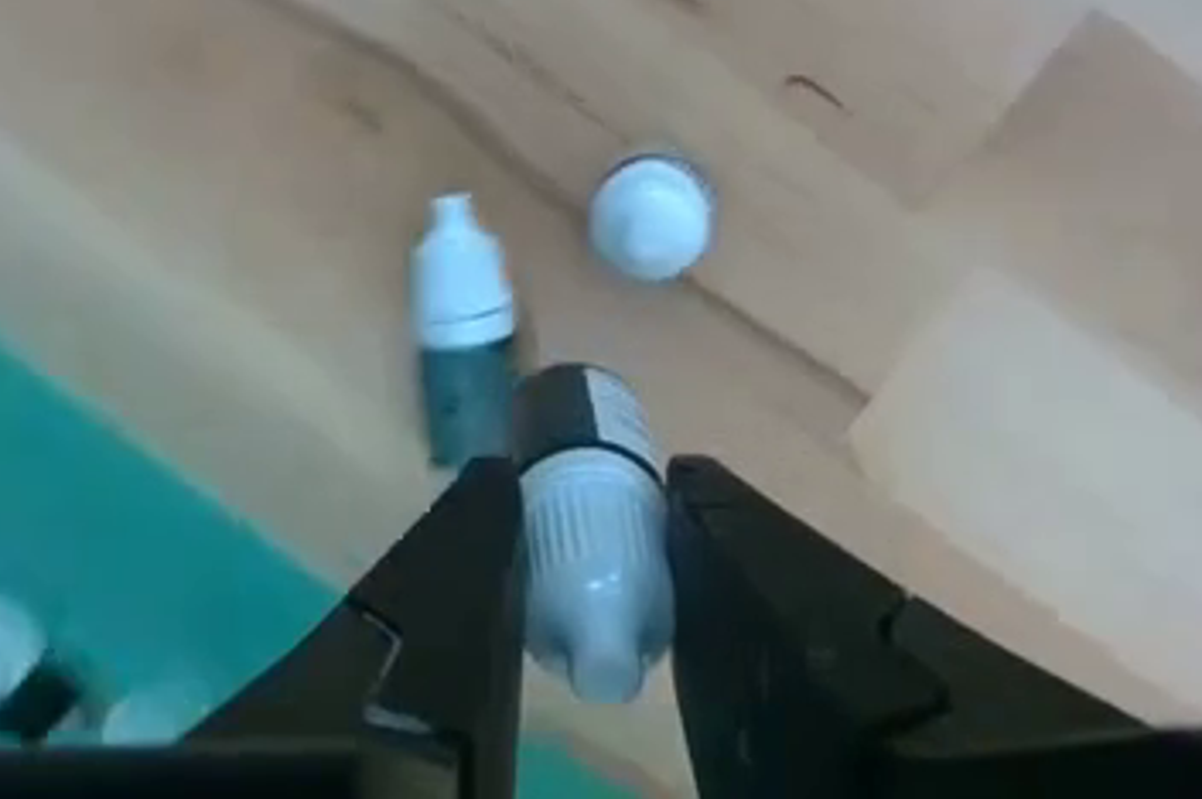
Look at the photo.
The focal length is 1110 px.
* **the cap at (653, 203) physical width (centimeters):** 1.7
